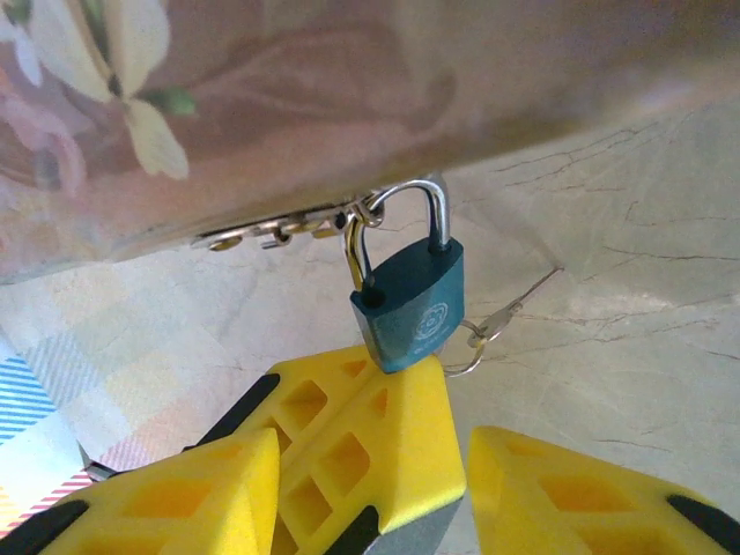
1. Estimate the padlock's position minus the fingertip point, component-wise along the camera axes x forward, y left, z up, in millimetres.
(-4, -7, 31)
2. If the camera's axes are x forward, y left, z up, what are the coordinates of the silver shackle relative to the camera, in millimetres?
(89, -14, 14)
